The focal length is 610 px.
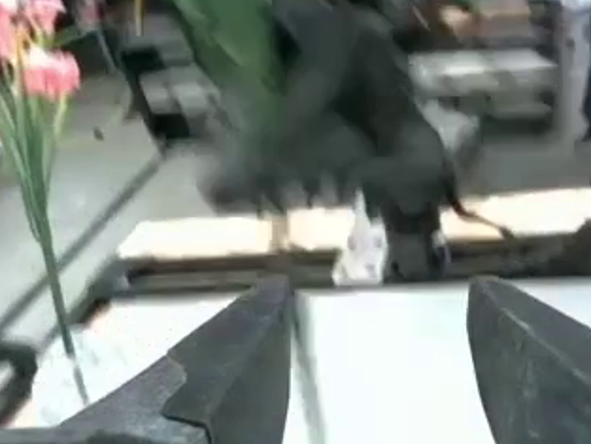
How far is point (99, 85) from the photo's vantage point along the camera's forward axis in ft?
16.353

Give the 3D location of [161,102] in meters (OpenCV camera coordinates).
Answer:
(-0.057, -0.051, 0.261)

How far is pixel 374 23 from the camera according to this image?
0.208m

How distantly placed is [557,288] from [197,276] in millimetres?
384

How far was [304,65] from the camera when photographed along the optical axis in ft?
0.675

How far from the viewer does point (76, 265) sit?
2799 millimetres

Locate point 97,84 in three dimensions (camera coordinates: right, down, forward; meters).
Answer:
(-1.596, -1.117, 4.972)

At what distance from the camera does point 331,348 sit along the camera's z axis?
0.552 m

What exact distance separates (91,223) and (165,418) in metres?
3.250

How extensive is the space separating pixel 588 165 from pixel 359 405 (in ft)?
7.873

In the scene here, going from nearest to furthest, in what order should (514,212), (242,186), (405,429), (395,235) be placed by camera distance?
1. (242,186)
2. (405,429)
3. (395,235)
4. (514,212)

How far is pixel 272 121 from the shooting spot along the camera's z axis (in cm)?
19.4

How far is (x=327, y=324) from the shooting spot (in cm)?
58.1

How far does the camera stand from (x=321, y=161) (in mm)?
207

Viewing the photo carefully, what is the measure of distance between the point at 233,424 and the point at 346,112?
15.9 cm

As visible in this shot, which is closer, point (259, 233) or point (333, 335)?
point (333, 335)

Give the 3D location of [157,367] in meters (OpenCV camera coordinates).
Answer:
(-0.016, 0.017, 0.073)

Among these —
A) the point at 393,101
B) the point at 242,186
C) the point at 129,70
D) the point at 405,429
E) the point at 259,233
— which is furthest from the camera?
the point at 259,233

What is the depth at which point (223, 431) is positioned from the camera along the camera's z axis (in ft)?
0.210

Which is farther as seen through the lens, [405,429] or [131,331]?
[131,331]

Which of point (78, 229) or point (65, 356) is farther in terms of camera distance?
point (78, 229)

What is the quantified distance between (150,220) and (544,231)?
8.558 ft

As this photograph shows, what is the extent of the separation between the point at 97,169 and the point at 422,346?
11.719ft
